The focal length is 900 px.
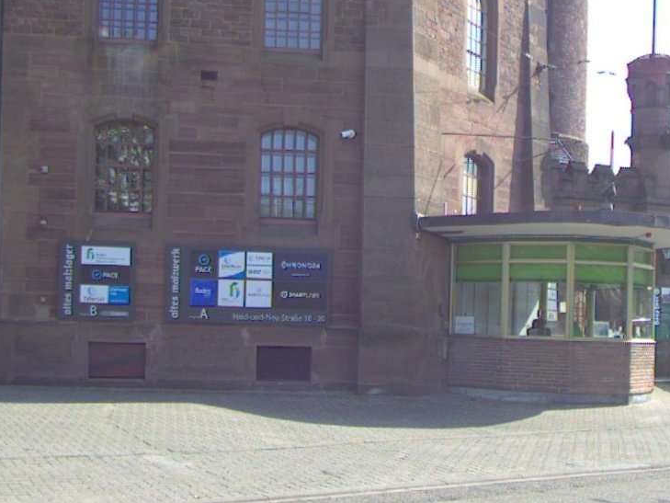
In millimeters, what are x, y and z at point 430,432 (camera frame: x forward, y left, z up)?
(12019, -1282, -2339)

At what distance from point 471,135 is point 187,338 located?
7222 mm

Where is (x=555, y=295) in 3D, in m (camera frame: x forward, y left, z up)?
(19.65, -4.80, -0.93)

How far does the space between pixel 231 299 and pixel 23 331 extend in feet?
12.1

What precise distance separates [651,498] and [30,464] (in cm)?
594

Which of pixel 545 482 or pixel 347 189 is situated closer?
pixel 545 482

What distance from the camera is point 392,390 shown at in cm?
1587

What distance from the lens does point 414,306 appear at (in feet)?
54.0

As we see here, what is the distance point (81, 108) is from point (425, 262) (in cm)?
676

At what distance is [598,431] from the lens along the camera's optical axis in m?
12.5

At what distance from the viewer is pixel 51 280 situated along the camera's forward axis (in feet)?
53.0

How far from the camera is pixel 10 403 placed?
42.4ft

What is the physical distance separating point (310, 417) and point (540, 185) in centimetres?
1004

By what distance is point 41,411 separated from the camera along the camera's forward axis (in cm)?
1232

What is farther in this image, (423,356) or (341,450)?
(423,356)

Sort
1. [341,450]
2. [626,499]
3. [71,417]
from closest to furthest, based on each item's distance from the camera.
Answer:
1. [626,499]
2. [341,450]
3. [71,417]

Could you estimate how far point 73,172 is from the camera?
53.5ft

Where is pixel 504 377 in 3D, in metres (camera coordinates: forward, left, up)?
(16.14, -3.04, -2.19)

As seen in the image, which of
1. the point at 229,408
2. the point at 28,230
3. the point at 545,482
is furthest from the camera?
the point at 28,230

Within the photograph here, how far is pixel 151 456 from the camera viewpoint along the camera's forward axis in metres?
9.52

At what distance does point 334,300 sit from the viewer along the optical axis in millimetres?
16607

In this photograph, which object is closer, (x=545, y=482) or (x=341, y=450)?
(x=545, y=482)

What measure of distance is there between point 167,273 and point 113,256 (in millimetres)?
992
